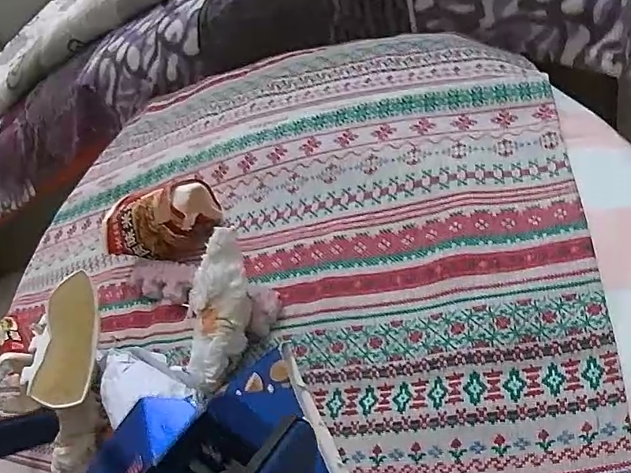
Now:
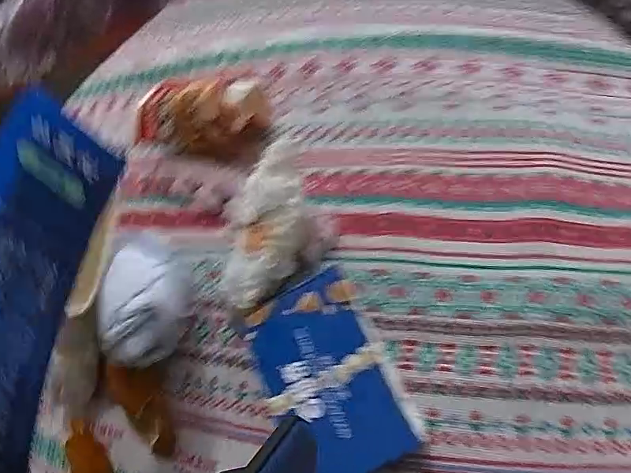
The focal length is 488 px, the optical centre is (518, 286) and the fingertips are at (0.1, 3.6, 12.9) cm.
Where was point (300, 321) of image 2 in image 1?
[250, 399]
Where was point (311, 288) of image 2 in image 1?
[260, 366]
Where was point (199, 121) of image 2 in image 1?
[155, 224]
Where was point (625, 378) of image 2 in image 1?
[553, 389]
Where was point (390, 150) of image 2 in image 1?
[320, 222]
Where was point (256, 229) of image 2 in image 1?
[208, 314]
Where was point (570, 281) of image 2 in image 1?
[488, 307]
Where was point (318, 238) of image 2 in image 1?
[262, 312]
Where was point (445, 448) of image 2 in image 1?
out of view
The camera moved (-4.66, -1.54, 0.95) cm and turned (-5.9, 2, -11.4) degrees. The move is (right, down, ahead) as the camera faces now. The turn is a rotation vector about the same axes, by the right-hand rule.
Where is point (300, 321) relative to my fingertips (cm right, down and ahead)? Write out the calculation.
Match in image 1: (250, 399)
Lens distortion: too large to triangulate
Depth by eye: about 20.0 cm
Right of the camera: about -9.6 cm
Down from the camera: about 1.5 cm
From the fingertips = (right, down, depth) - fingertips = (-9.6, 1.5, 20.0) - (0.1, 3.6, 12.9) = (-9.7, -2.1, 7.1) cm
Would closing now pinch that exact spot? no
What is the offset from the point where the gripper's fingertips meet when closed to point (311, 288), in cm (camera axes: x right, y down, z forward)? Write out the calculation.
Match in image 1: (260, 366)
Lens distortion: too large to triangulate
Depth by eye: about 20.7 cm
Right of the camera: about -9.4 cm
Down from the camera: about 0.1 cm
From the fingertips = (right, down, depth) - fingertips = (-9.4, 0.1, 20.7) - (0.1, 3.6, 12.9) = (-9.5, -3.5, 7.8) cm
Would closing now pinch that exact spot? no
